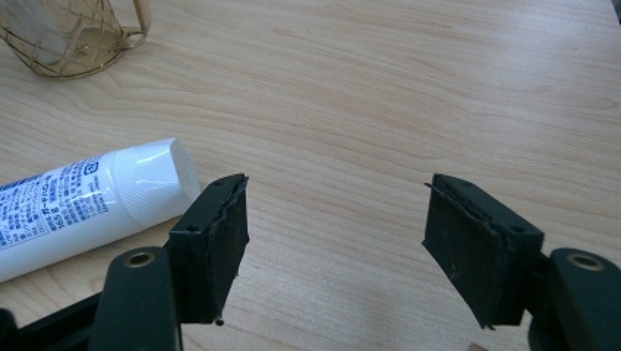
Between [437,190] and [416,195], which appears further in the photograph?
[416,195]

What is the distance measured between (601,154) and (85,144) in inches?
12.26

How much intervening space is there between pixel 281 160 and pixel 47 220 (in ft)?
0.364

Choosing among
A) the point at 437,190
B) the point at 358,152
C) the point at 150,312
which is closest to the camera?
the point at 150,312

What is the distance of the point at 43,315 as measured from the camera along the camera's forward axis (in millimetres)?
137

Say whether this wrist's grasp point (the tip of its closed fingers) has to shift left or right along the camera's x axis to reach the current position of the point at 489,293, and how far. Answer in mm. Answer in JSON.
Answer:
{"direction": "right", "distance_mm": 32}

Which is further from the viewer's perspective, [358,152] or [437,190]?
[358,152]

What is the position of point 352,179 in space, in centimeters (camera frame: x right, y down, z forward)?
(2.4, 0.2, 17.8)

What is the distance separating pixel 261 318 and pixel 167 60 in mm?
204

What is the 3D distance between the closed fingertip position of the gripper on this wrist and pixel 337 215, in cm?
5.5

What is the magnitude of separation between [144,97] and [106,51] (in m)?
0.055

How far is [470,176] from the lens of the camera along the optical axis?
0.587 feet

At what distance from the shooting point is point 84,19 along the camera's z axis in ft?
0.703

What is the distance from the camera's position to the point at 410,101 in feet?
0.708

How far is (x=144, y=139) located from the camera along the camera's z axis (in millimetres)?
196

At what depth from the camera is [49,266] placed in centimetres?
14.9

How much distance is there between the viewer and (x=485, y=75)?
23.3 cm

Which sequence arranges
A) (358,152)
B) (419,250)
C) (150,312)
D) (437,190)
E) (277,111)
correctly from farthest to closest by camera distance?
(277,111) → (358,152) → (419,250) → (437,190) → (150,312)

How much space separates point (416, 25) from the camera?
10.73 inches

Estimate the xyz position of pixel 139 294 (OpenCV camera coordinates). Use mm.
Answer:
(-30, 21, 55)

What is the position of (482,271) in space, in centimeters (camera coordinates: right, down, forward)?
(4.0, 2.3, 7.4)

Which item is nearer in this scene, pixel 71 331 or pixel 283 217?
pixel 71 331

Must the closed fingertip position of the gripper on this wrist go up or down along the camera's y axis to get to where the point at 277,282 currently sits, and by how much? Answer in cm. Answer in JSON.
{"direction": "down", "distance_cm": 4.3}

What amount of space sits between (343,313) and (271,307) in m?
0.031

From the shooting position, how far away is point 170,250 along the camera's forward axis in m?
0.067

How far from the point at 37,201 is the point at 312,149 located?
0.433ft

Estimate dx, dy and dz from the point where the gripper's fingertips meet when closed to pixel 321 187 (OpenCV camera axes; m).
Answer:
(-0.003, 0.000, 0.063)
